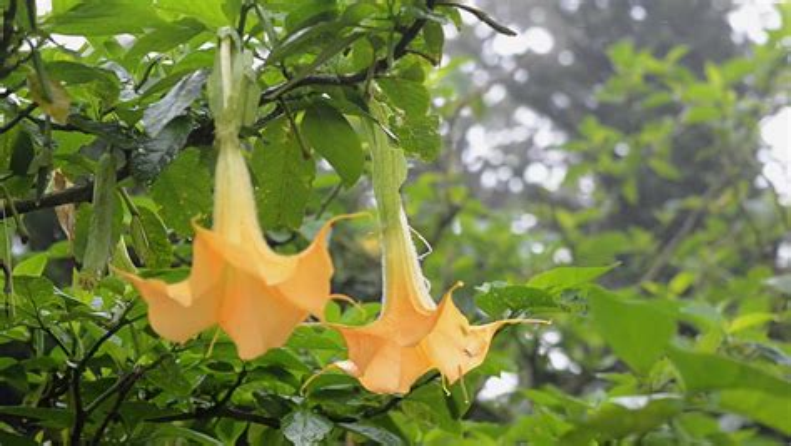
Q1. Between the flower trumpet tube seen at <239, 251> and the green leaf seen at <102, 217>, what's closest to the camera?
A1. That's the flower trumpet tube.

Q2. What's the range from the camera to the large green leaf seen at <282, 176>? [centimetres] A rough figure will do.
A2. Roughly 154 centimetres from the viewpoint.

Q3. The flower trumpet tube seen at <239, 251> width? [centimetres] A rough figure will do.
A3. Probably around 15 centimetres.

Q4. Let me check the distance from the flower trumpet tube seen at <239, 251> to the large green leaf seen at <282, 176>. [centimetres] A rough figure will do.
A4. Best guess: 40 centimetres.

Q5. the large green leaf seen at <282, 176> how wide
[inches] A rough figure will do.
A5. 2 inches wide.

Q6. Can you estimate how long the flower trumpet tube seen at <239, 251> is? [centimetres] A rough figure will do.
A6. About 24 centimetres, I think.

